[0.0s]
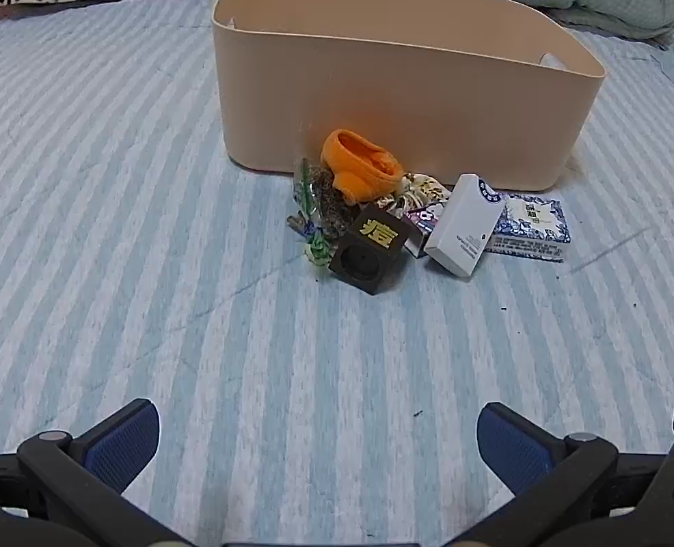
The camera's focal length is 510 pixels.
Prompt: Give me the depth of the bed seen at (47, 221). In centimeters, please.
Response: 32.0 centimeters

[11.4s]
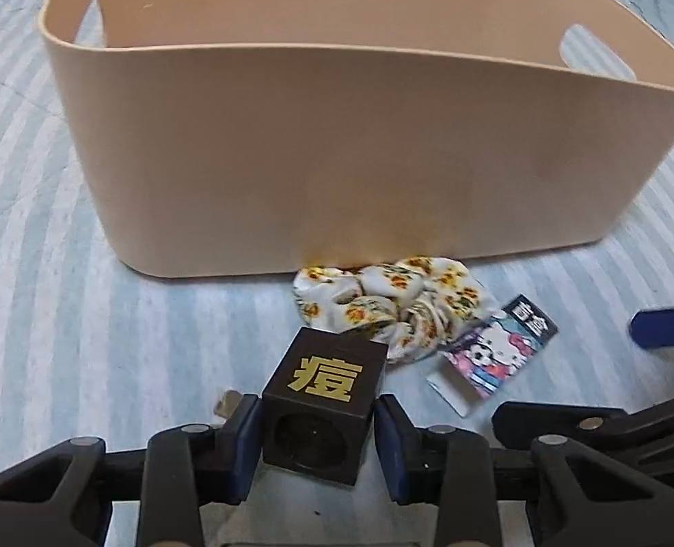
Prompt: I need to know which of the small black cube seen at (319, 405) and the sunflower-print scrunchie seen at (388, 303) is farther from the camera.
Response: The sunflower-print scrunchie

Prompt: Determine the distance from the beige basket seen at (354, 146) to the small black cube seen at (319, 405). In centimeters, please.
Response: 8.1 centimeters

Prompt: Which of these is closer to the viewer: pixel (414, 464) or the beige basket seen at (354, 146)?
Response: Pixel (414, 464)

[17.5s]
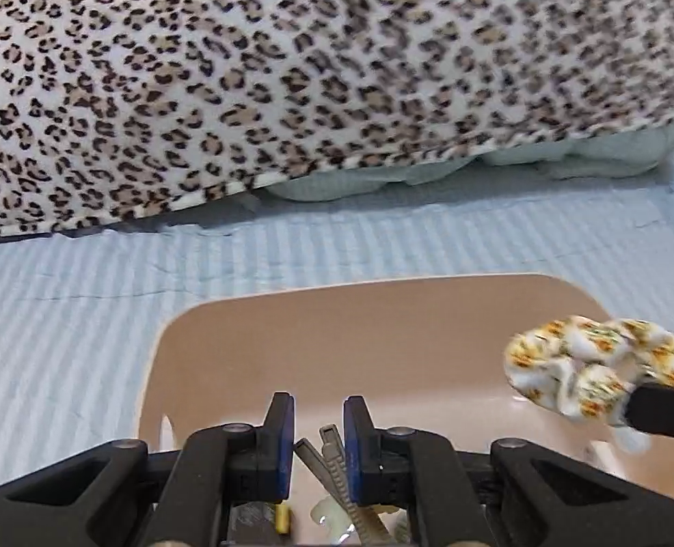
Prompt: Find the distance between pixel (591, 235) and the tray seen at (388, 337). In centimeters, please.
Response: 37.0 centimeters

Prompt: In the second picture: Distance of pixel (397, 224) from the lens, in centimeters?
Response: 20.0 centimeters

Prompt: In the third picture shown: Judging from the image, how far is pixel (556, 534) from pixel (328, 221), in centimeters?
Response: 55.0 centimeters

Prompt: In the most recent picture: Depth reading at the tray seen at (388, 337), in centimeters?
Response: 35.1 centimeters

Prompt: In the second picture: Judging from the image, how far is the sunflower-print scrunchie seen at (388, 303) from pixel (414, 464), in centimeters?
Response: 10.3 centimeters

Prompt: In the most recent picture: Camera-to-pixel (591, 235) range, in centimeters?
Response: 57.6 centimeters

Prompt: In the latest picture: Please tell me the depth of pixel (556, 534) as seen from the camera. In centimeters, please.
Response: 6.1 centimeters

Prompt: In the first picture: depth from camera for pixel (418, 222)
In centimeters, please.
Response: 31.5 centimeters

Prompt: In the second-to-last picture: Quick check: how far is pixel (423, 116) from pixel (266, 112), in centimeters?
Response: 4.9 centimeters

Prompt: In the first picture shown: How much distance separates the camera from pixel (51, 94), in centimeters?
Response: 44.7 centimeters

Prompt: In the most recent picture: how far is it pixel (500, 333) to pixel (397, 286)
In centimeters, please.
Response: 9.5 centimeters

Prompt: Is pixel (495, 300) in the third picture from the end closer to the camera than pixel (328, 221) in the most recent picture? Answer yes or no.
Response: Yes

